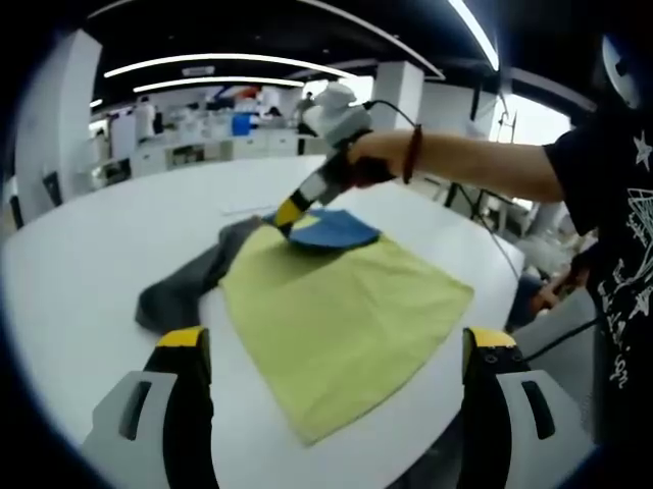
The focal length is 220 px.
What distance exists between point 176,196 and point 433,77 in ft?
17.980

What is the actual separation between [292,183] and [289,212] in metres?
0.479

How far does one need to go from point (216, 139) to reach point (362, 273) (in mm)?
2291

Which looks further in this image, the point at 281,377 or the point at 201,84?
the point at 201,84

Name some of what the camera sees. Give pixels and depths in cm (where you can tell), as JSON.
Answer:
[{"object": "dark grey sleeve", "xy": [189, 285], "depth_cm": 26.1}, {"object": "blue panel", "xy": [333, 230], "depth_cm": 46.7}, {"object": "garment", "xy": [338, 306], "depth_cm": 29.3}, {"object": "white round table", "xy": [122, 245]}]

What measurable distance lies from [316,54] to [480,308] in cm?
591.4

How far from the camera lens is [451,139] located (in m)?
0.196

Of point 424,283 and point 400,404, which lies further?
point 424,283

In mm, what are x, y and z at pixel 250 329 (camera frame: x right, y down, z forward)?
(-103, 111, 235)

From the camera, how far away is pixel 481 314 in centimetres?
29.8

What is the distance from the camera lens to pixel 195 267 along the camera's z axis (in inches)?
12.08

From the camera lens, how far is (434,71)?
329.7cm

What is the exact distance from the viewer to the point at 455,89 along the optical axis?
344.4cm

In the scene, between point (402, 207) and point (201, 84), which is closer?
point (402, 207)

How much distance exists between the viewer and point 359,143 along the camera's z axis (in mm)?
238

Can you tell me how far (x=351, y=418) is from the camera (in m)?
0.159

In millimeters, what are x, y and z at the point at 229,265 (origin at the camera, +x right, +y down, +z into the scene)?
(-172, 43, 323)

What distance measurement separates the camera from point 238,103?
4.932m
